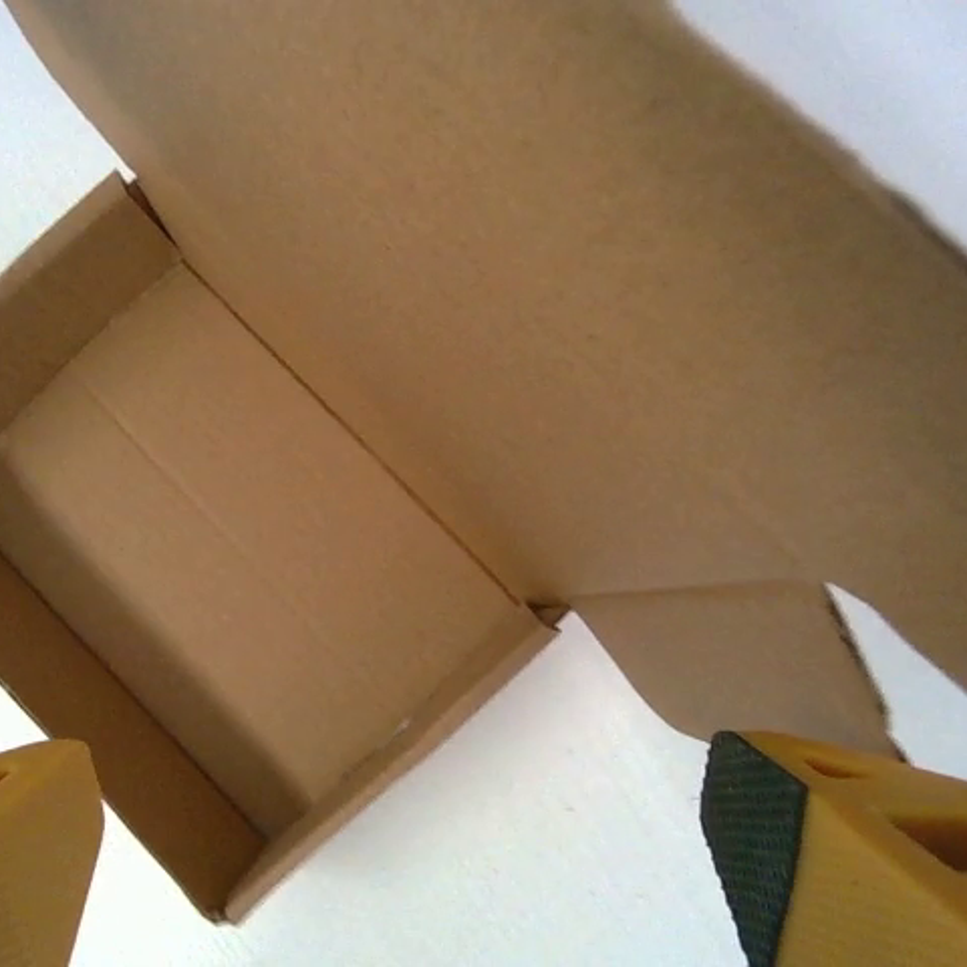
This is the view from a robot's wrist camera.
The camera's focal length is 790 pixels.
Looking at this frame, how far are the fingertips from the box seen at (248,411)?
The box sits 14.4 centimetres from the gripper's fingertips.
